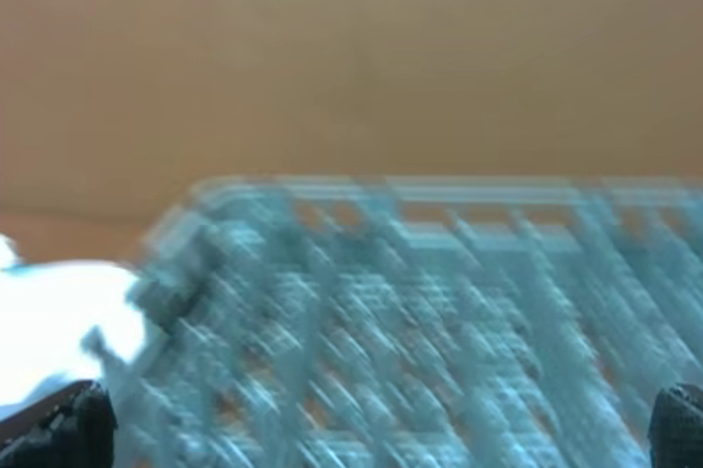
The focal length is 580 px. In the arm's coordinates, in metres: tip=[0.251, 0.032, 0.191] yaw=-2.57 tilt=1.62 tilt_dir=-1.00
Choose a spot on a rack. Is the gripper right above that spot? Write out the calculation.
Rack: pixel (509, 348)
Spot straight below the gripper: below the image
Gap right in the image ≈ 0.095 m
Gap up in the image ≈ 0.290 m
Image right, in the arm's axes = (cos(yaw), sin(yaw)) = (cos(-2.57), sin(-2.57)) = (-0.841, -0.541)
Image up, in the arm's axes = (-sin(yaw), cos(yaw)) = (0.541, -0.841)
Move = gap right * image right + gap up * image up = 0.095 * (-0.841, -0.541) + 0.290 * (0.541, -0.841) = (0.077, -0.295) m
Target = tip + move = (0.251, 0.032) + (0.077, -0.295) = (0.328, -0.263) m
Distance to move = sqrt(0.077^2 + (-0.295)^2) = 0.305 m
Lined up (within 0.02 m)? 0.305 >= 0.02, so no
